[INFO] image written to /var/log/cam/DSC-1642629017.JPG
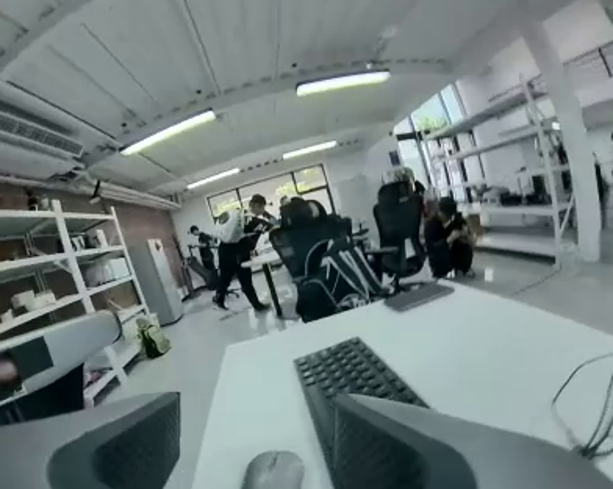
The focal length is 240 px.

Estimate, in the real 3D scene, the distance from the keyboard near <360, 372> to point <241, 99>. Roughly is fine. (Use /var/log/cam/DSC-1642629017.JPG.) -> About 3.4m
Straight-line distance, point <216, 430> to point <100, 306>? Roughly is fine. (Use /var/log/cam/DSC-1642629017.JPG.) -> About 3.5m
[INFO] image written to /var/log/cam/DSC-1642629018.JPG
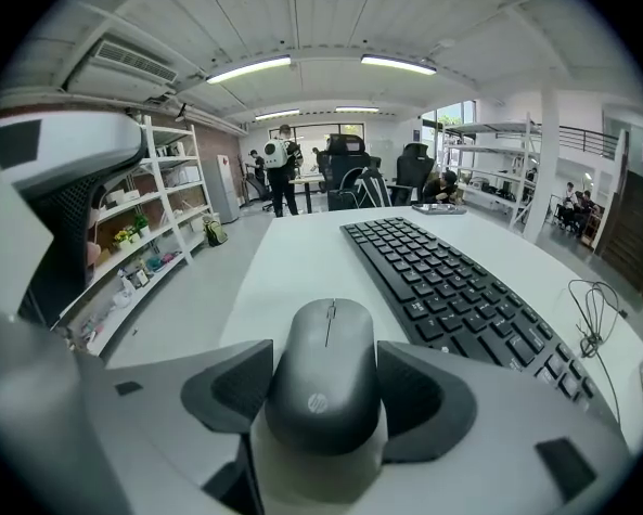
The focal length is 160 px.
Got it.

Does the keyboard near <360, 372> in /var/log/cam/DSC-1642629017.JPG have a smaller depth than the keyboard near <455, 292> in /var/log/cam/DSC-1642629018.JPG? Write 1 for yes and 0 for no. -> 0
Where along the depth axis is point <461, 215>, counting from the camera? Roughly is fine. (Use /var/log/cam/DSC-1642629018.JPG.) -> About 0.4m
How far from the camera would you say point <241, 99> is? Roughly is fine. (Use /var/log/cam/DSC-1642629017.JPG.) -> About 2.8m
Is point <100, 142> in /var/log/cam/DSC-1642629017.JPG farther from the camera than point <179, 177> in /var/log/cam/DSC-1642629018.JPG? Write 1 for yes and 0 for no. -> 1
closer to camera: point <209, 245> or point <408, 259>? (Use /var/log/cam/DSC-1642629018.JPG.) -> Point <408, 259>
